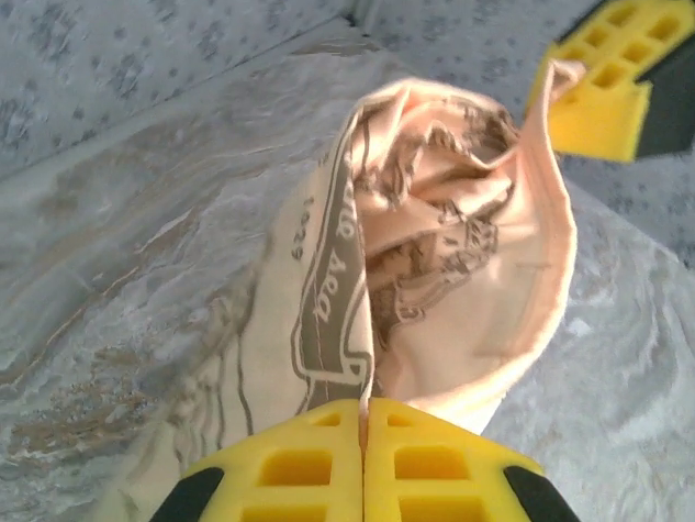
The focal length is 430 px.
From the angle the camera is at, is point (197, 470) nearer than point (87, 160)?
Yes

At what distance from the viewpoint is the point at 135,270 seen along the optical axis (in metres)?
0.37

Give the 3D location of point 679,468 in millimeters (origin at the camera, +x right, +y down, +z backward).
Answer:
(331, 207, -420)

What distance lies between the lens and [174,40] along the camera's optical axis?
45.4cm

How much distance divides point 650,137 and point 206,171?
386 mm

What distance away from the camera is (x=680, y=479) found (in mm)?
414

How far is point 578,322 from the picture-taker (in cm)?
48.2

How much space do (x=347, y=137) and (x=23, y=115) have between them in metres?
0.38

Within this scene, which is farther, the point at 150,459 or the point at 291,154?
the point at 291,154

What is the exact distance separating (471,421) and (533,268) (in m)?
0.06

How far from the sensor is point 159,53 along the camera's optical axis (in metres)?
0.45

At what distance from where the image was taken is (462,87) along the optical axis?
0.71m

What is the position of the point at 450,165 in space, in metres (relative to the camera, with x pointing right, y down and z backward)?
(0.039, -0.036, -0.161)

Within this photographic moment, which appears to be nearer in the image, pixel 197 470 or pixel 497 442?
pixel 197 470

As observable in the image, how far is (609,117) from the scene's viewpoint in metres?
0.16

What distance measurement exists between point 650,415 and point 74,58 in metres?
0.66

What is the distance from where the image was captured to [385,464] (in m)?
0.06

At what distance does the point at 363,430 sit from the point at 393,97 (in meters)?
0.11

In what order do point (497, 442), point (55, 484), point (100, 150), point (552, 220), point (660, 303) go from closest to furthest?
point (552, 220), point (55, 484), point (497, 442), point (100, 150), point (660, 303)

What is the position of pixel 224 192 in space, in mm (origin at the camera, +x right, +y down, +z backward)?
(-124, -69, -437)

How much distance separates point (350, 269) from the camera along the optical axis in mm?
112

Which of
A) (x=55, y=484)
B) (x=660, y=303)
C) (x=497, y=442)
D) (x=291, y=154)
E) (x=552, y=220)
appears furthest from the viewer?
(x=660, y=303)

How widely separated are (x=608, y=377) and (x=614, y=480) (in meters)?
0.10
